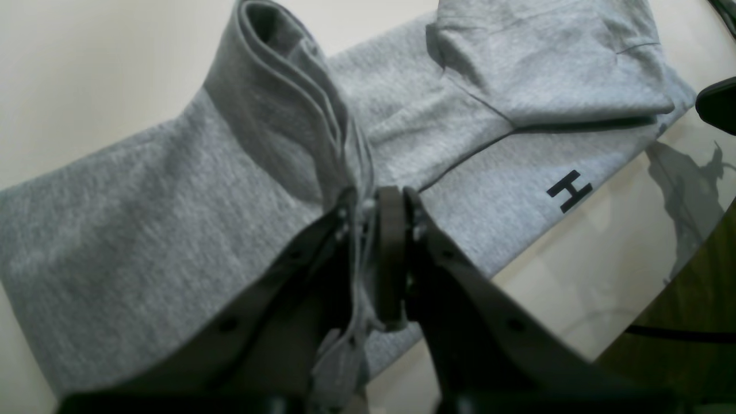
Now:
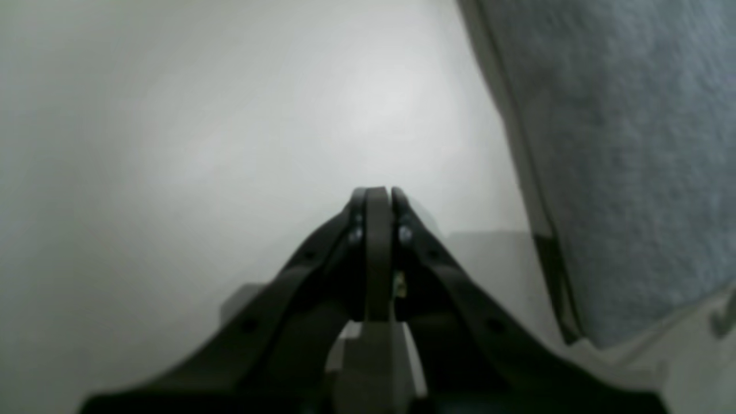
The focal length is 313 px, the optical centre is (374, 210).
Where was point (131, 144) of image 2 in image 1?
out of view
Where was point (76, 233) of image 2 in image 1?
out of view
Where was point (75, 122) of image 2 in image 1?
out of view
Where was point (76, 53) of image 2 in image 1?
out of view
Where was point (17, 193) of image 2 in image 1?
out of view
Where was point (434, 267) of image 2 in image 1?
on the gripper
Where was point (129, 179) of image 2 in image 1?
out of view
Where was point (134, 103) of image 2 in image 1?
out of view
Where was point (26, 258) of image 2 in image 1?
out of view
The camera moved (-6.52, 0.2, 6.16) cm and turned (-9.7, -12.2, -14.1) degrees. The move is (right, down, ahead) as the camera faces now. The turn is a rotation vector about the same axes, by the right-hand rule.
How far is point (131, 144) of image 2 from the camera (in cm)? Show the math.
Match in image 1: out of view, so can't triangulate
Depth: about 11.8 cm
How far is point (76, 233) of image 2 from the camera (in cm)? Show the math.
Match in image 1: out of view, so can't triangulate
Depth: about 11.9 cm
